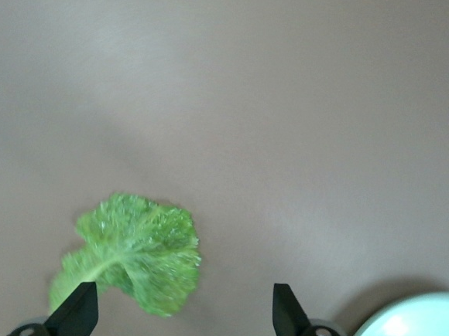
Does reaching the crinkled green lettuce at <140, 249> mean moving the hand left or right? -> Left.
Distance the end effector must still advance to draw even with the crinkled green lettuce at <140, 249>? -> 0.132 metres.
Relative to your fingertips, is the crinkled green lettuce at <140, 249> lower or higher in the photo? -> Higher.
